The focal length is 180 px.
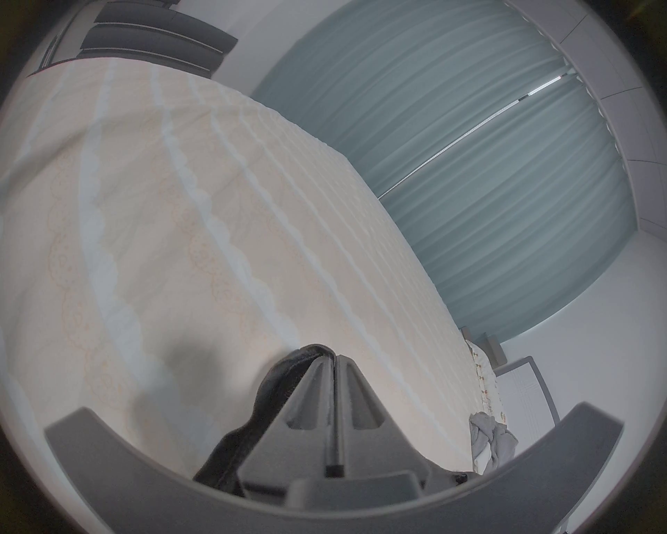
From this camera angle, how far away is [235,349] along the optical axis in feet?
0.275

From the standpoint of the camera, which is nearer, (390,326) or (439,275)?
(390,326)

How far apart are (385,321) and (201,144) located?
0.992 feet

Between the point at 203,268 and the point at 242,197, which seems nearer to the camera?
the point at 203,268

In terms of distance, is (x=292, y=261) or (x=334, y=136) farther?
(x=334, y=136)

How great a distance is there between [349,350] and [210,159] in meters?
0.220

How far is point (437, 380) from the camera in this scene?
279 millimetres

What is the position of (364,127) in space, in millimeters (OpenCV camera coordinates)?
(227, -981, 1067)

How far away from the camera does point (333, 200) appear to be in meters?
0.335

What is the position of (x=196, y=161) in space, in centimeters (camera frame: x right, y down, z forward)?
(-12.0, -9.2, 12.0)

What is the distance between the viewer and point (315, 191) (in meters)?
0.292

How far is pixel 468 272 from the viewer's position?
115.3 cm

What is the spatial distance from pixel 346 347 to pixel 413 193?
1247 mm

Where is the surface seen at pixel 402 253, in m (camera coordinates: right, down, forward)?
(0.254, -0.047, 0.627)

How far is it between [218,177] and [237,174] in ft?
0.088

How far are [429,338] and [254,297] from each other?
396mm

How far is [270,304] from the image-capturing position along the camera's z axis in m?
0.117

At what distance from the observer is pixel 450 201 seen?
1.047 metres

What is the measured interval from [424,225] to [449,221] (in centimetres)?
18.0

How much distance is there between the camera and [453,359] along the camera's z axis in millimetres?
485

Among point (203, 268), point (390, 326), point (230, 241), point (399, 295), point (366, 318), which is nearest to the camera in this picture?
point (203, 268)

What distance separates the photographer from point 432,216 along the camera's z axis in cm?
112.6

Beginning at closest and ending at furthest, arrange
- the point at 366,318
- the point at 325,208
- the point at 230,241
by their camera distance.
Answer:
the point at 230,241 → the point at 366,318 → the point at 325,208
